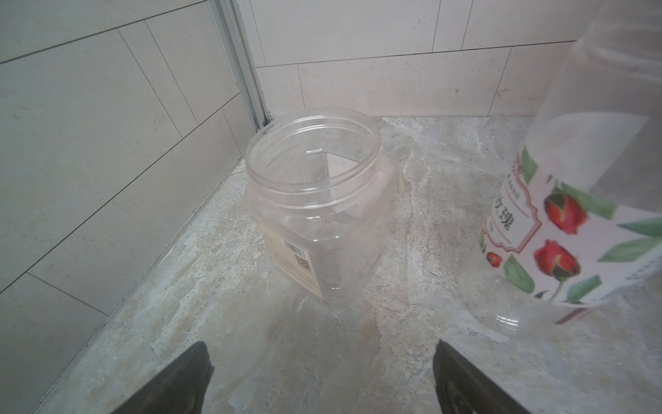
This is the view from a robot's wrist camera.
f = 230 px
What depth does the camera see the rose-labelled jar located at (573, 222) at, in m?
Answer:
Approximately 0.088 meters
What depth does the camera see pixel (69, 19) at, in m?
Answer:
Approximately 0.189 meters
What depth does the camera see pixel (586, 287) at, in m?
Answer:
Approximately 0.100 meters
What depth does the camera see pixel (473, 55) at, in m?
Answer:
Approximately 0.324 meters
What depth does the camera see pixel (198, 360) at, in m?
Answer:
Approximately 0.085 meters
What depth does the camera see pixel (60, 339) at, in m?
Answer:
Approximately 0.207 meters
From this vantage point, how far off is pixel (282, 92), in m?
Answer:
Approximately 0.432 meters
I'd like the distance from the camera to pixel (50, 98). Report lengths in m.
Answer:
Approximately 0.186 meters
